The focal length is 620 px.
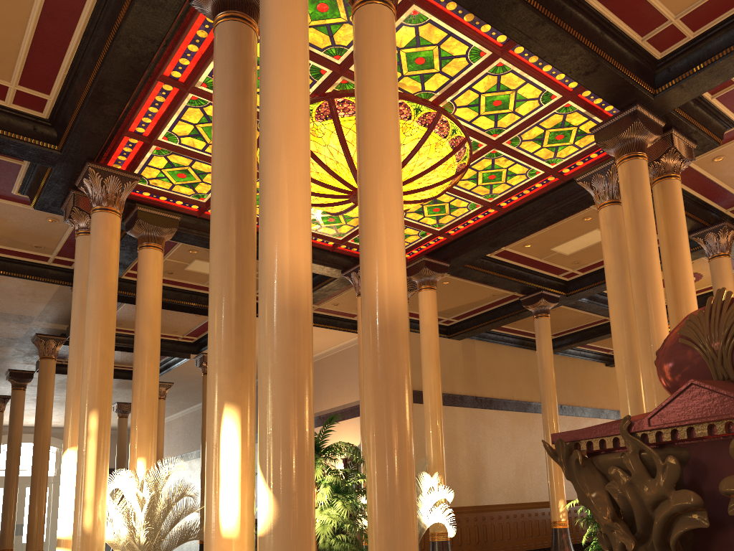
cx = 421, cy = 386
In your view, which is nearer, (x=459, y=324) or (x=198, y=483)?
(x=459, y=324)

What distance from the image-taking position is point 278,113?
420 centimetres

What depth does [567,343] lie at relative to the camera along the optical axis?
61.5 feet

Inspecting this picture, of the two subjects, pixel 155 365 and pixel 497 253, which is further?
pixel 497 253

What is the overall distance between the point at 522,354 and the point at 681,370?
60.9ft

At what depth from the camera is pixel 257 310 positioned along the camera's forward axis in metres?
14.4

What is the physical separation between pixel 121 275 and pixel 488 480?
1046 centimetres

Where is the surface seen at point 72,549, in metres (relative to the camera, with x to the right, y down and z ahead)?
(-3.98, 1.89, 7.26)

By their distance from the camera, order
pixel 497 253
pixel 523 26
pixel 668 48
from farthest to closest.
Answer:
pixel 497 253 > pixel 668 48 > pixel 523 26

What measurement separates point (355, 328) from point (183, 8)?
1059cm

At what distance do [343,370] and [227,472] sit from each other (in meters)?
14.2

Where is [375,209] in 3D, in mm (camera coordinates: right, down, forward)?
(-323, -1317, 4646)

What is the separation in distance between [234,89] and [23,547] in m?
31.2

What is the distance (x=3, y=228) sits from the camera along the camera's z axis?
10129 millimetres

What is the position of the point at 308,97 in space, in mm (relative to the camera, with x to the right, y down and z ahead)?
(-787, -2034, 4395)

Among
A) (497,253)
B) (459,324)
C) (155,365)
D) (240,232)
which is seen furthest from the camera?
(459,324)

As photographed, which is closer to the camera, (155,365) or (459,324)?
(155,365)

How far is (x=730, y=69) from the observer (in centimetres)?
690

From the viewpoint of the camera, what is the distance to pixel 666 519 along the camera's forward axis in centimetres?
77

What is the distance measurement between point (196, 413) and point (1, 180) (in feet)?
62.6

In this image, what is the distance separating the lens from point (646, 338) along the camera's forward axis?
7.15 m

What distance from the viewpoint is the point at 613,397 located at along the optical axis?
869 inches

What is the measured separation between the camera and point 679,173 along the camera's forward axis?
8106mm
